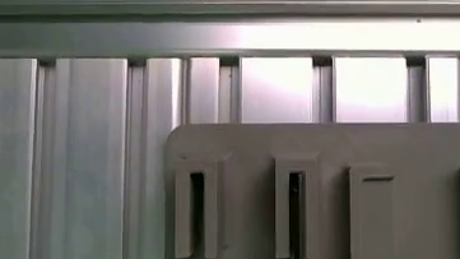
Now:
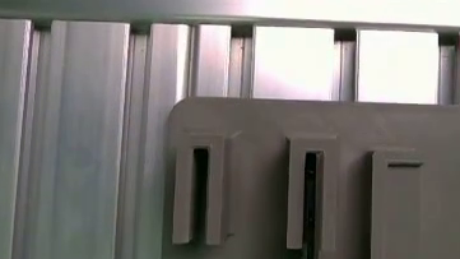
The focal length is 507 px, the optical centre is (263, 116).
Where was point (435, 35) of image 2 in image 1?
[402, 59]
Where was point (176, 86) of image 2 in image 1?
[172, 112]
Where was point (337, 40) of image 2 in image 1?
[315, 65]
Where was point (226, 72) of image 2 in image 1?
[216, 97]
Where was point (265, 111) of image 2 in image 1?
[252, 134]
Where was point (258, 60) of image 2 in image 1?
[244, 87]
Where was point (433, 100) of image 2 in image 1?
[403, 116]
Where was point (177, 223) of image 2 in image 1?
[179, 241]
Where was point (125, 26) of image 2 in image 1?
[123, 60]
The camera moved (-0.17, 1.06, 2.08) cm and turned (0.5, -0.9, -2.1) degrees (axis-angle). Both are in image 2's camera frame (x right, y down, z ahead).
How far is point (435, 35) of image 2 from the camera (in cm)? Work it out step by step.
In image 1: (402, 59)
Lens distortion: small
With the camera's turn undone = (402, 59) rotated by (-0.5, 0.9, 2.1) degrees = (412, 69)
Shift in y = 69 - 35 = 34 px
Pixels from centre = 69 - 116 = -47 px
Depth = (focal length · move down - pixels from centre · move ahead) / shift = (507 · 1.06 - (-47) · 2.08) / 34 = (537.42 - (-97.76)) / 34 = 635.18 / 34 = 18.7 cm
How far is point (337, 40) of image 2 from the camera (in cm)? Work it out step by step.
In image 1: (315, 65)
Lens distortion: small
With the camera's turn undone = (315, 65) rotated by (-0.5, 0.9, 2.1) degrees = (325, 71)
Shift in y = 71 - 40 = 31 px
Pixels from centre = 71 - 116 = -45 px
Depth = (focal length · move down - pixels from centre · move ahead) / shift = (507 · 1.06 - (-45) · 2.08) / 31 = (537.42 - (-93.6)) / 31 = 631.02 / 31 = 20.4 cm
